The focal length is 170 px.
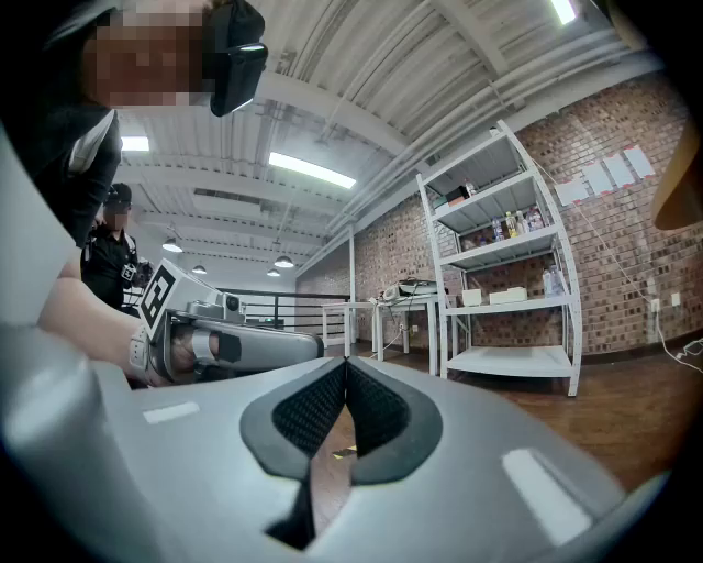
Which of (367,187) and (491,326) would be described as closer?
(491,326)

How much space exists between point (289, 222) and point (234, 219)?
1444 mm

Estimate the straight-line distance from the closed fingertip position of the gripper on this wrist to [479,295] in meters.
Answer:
1.360

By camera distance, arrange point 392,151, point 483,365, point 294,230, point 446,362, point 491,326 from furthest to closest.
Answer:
point 294,230, point 392,151, point 491,326, point 446,362, point 483,365

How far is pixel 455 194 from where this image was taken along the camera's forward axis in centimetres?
117.6

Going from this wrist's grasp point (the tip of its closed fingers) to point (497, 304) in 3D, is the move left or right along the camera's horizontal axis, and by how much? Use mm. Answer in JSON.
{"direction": "right", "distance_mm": 1041}

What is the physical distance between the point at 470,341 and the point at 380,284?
1608 mm

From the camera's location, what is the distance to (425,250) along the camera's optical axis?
80.90 inches

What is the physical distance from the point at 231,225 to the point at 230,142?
2.384 metres

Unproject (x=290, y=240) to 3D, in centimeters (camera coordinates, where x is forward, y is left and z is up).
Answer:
(431.1, 163.6, 103.4)

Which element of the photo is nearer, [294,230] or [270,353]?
[270,353]

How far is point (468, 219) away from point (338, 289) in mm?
3004

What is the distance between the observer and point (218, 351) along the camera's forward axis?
9.4 centimetres

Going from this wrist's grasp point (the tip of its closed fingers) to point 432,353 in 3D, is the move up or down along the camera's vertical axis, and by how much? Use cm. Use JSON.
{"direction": "down", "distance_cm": 58.7}

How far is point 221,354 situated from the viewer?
0.307 feet

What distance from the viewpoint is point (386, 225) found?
2.741 metres

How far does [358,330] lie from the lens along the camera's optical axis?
3187mm

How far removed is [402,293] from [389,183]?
69.51 inches

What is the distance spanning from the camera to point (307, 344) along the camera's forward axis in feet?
0.382

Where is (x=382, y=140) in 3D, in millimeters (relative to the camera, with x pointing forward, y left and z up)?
(1630, -382, 1647)

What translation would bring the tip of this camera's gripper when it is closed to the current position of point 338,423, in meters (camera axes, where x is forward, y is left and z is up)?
(0.596, 0.055, -0.706)

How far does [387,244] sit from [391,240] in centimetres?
11.5

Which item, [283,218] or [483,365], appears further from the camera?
[283,218]

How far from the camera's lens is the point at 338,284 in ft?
12.780

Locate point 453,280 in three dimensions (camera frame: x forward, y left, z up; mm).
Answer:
(1701, -1153, -30)

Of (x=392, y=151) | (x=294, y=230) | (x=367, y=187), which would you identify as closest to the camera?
(x=392, y=151)

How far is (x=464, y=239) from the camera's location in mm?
1614
